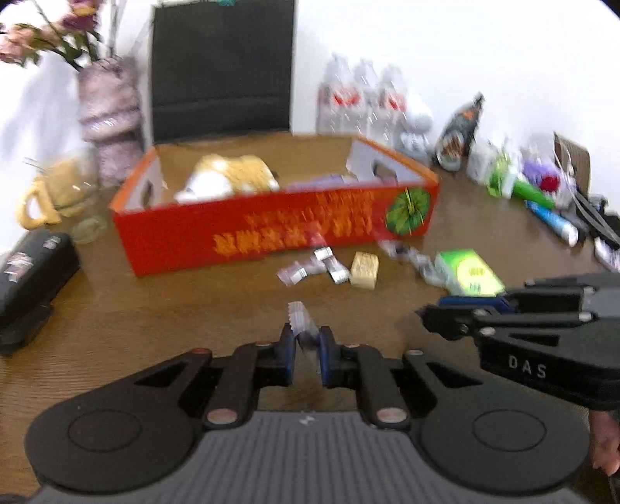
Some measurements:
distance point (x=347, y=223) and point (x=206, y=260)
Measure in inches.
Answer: 5.5
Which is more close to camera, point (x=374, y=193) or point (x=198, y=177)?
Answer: point (x=374, y=193)
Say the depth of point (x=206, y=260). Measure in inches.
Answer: 10.2
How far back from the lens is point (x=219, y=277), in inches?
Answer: 10.0
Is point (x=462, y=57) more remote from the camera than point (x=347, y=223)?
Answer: Yep.
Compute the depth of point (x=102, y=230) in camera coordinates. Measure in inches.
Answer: 12.3
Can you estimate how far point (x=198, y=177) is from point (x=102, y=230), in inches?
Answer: 6.1
